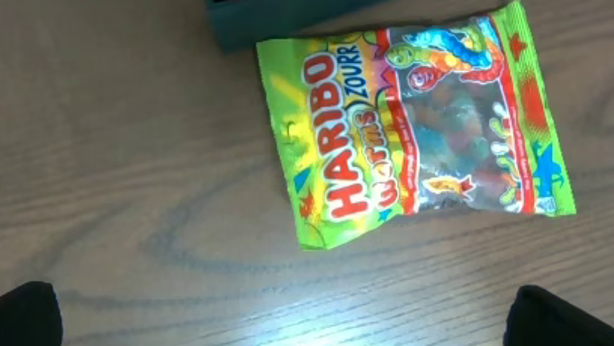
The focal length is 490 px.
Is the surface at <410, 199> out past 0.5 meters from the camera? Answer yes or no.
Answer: No.
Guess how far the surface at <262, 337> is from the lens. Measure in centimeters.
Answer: I'd estimate 32.6 centimeters.
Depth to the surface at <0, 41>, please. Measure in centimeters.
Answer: Approximately 32.7 centimeters.
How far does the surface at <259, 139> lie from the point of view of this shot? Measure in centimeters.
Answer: The depth is 33.2 centimeters.
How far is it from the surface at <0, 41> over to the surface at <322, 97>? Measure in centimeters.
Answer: It's about 23.2 centimeters.
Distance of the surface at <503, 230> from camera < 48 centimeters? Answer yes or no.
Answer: Yes.
